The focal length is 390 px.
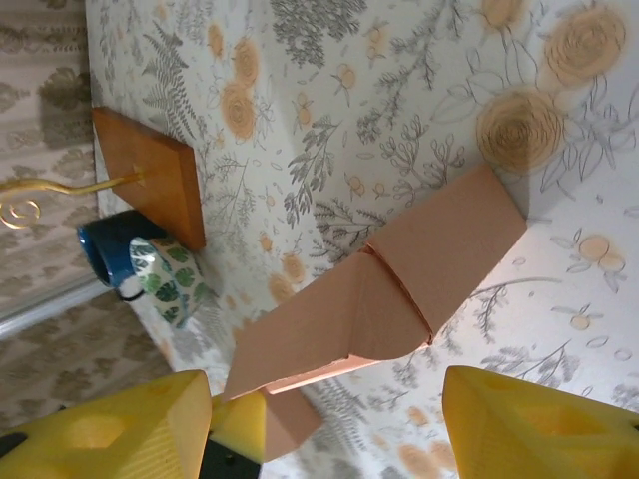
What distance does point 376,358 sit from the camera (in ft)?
0.41

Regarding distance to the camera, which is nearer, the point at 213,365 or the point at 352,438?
the point at 352,438

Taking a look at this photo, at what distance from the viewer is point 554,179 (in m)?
0.18

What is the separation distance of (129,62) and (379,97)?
32.6 cm

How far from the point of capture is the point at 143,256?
0.49 metres

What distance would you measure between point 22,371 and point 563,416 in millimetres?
947

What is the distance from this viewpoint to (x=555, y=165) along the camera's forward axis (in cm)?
17.8

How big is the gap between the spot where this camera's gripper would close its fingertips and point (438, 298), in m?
0.07

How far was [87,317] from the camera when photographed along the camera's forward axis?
2.771 feet

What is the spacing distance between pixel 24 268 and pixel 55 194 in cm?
19.3

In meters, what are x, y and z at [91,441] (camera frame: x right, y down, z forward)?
(-0.043, 0.038, 0.072)

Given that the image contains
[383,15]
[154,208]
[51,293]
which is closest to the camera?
[383,15]

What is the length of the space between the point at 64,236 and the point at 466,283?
790mm

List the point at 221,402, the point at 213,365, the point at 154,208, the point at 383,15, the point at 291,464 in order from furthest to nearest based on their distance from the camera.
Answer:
the point at 213,365 > the point at 291,464 > the point at 154,208 > the point at 221,402 > the point at 383,15

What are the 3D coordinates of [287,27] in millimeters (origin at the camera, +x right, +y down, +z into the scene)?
(-23, -139, 253)

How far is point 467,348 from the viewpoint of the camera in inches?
10.00

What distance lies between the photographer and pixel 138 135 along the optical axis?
1.413ft

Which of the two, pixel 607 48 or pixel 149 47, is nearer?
pixel 607 48

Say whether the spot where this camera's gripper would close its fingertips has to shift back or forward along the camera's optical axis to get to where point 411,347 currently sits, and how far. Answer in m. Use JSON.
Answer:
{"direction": "forward", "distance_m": 0.038}

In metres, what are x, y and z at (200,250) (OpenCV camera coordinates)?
(-0.150, 0.014, 0.477)

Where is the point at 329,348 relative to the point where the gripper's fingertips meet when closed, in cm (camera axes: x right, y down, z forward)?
(0.1, 0.1, 3.6)

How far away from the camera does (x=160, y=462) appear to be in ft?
0.22

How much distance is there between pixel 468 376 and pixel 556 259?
14.3 cm

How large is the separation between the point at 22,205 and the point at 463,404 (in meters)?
0.73

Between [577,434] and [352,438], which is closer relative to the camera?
[577,434]

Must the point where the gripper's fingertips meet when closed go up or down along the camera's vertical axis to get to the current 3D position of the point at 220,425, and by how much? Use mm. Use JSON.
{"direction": "down", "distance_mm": 65}

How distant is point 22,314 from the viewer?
2.532 ft
